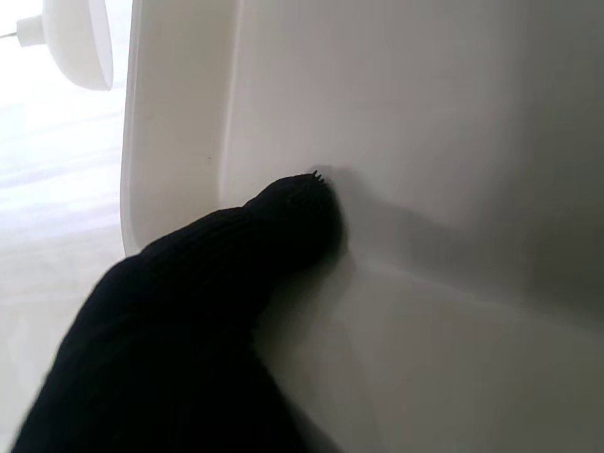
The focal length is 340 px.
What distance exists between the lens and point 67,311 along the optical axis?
37.5 centimetres

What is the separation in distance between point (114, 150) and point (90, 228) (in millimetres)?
85

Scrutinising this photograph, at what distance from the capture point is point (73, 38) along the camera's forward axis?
0.337m

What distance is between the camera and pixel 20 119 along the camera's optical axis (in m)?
0.340

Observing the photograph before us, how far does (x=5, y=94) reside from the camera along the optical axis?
34.0 cm

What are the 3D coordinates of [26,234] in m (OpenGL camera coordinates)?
(-0.303, -0.009, -0.359)

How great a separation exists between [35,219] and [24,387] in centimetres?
22.1

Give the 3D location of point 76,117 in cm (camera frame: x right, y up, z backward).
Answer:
(-22.9, 11.1, -33.6)

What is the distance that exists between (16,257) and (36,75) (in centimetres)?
19.9

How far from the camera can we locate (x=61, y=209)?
1.134 ft

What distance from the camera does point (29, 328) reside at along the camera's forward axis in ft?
1.275

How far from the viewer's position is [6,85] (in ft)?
1.114

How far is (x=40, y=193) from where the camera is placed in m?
0.347

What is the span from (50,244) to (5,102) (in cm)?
15.5

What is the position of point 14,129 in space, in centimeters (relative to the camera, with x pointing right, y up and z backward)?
(-30.2, 10.1, -34.2)

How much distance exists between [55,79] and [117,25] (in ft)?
0.274

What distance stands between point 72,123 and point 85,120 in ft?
0.047

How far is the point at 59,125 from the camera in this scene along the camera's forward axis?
1.105ft
